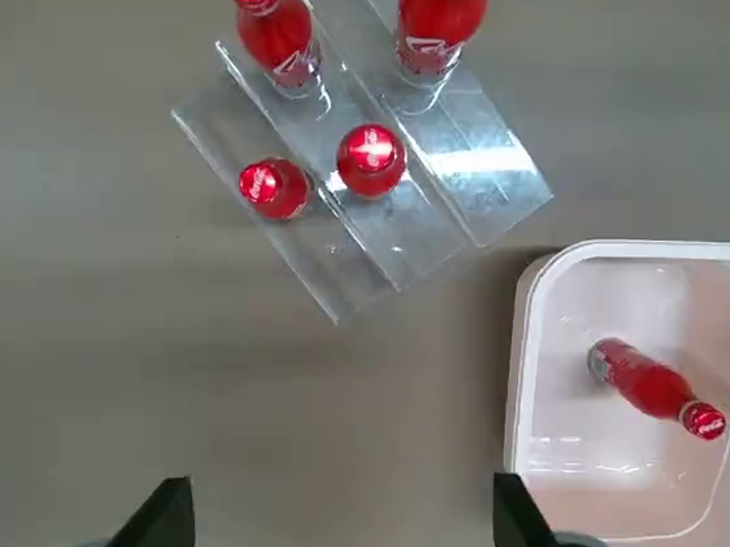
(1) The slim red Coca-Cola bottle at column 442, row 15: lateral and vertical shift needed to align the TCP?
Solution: To center the slim red Coca-Cola bottle at column 442, row 15 on the tool axis, the gripper moves 45mm to the right and 197mm up.
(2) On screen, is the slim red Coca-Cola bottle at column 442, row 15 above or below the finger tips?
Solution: The slim red Coca-Cola bottle at column 442, row 15 appears above the finger tips in the photo.
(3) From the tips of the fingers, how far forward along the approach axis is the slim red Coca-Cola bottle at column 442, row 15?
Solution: The gripper's remaining advance to be level with the slim red Coca-Cola bottle at column 442, row 15 is 147mm.
